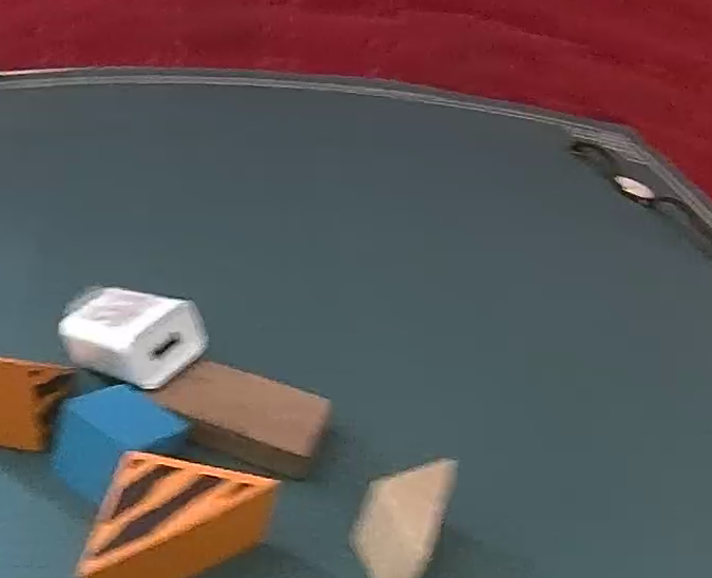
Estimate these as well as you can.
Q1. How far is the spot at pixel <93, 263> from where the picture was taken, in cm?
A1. 27.9

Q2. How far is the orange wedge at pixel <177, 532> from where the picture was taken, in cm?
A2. 14.6

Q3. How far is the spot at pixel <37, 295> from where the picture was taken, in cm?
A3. 25.3

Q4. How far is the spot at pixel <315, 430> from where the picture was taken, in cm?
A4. 20.4

